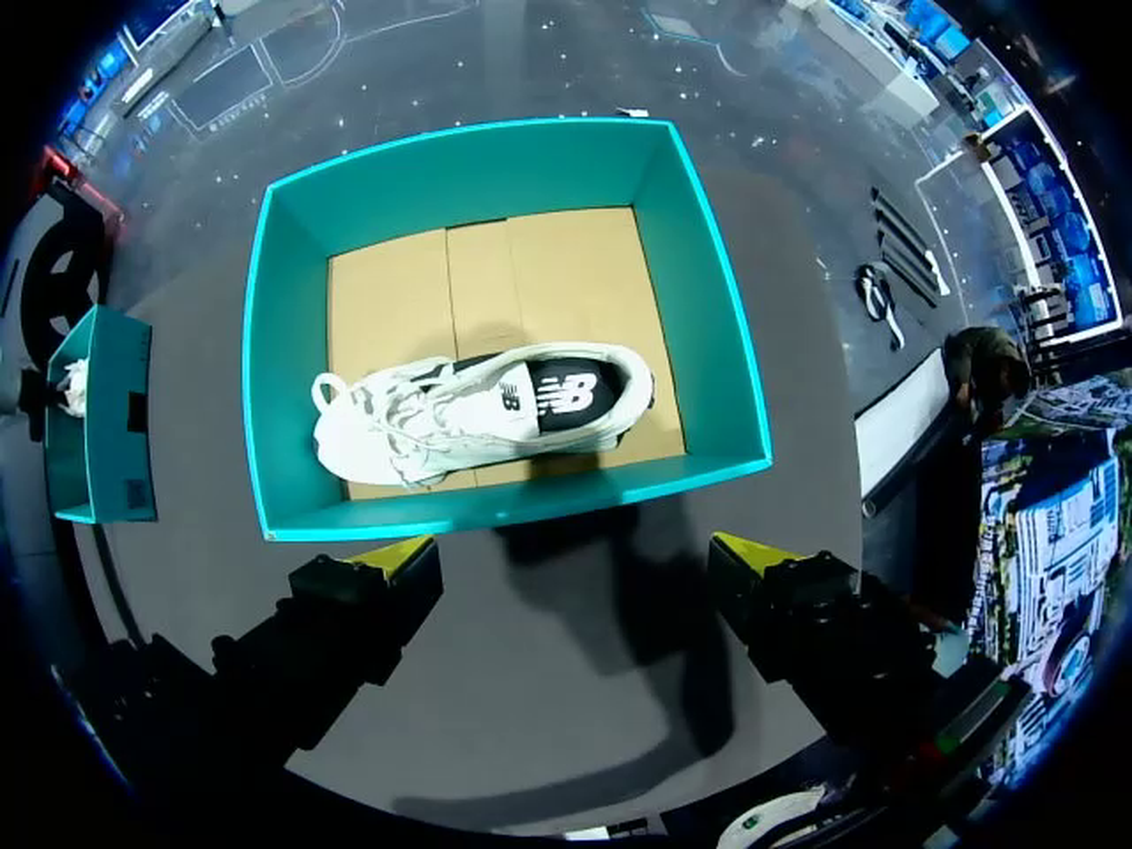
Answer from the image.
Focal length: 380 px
Determine whether the white shoe at (496, 405) is narrower than 4 cm.
a: Yes
b: No
b: No
The white shoe at (496, 405) is how far from the camera?
a: 2 cm
b: 12 cm
c: 5 cm
d: 26 cm
d: 26 cm
